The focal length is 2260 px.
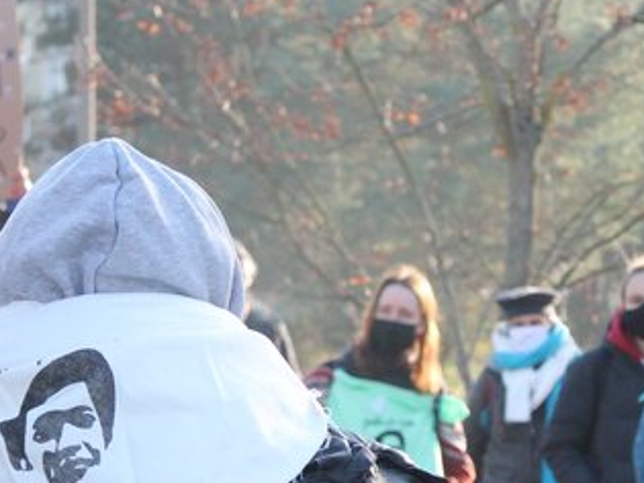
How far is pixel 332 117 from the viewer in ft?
39.8

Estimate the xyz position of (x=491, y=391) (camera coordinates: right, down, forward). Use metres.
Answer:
(0.73, 0.64, 9.63)

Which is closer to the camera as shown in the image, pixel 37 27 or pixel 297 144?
pixel 297 144

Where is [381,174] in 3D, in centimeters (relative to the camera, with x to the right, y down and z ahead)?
(88, -99, 3366)

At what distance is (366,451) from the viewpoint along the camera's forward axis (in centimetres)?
260

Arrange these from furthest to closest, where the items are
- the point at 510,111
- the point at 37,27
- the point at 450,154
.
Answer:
the point at 37,27 > the point at 450,154 > the point at 510,111

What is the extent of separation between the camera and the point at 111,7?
35497 millimetres

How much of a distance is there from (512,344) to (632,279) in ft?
4.72

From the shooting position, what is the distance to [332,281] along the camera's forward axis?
1162cm

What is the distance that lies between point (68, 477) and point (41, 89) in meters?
53.2

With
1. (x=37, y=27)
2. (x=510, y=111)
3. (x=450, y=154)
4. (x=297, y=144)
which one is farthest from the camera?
(x=37, y=27)

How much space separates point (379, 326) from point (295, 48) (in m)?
20.2

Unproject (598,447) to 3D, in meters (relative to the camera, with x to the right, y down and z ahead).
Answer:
(0.98, 0.73, 7.98)

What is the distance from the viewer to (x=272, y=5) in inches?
512

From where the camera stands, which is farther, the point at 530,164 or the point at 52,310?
the point at 530,164

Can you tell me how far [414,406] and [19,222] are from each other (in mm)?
6193

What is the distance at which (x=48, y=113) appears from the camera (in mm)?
43613

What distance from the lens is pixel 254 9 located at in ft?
39.3

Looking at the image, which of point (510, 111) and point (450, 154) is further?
point (450, 154)

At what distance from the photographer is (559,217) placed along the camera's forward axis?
53.5 ft

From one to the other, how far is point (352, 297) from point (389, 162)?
21363 millimetres

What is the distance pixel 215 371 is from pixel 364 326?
645 centimetres

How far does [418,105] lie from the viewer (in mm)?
15111
